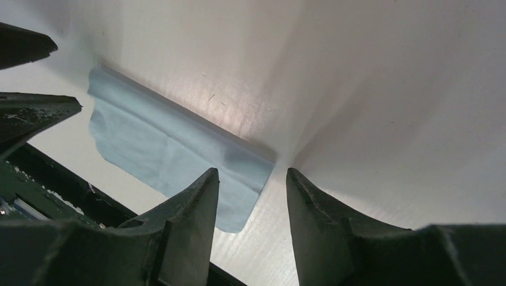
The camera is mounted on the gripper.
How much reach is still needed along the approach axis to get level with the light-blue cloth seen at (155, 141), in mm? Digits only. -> 34
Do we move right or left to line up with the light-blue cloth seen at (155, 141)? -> left
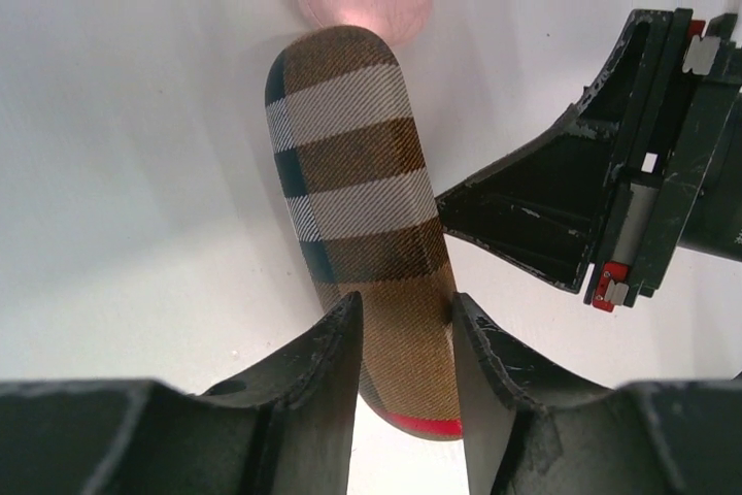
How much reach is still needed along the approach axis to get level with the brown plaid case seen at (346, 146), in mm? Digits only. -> 31
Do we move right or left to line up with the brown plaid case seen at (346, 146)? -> left
